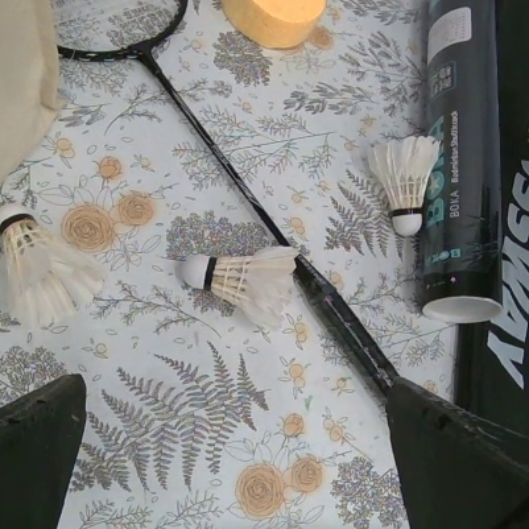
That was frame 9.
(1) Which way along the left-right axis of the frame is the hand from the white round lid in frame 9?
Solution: left
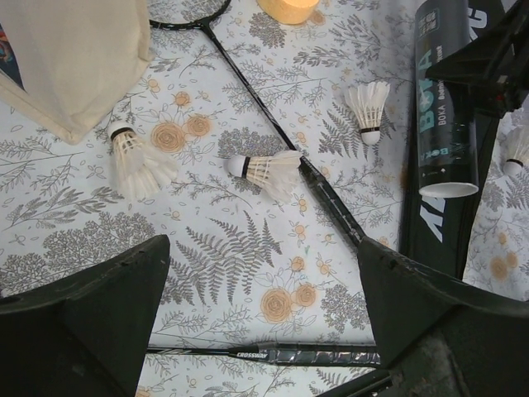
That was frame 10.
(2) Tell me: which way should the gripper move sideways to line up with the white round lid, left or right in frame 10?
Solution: right
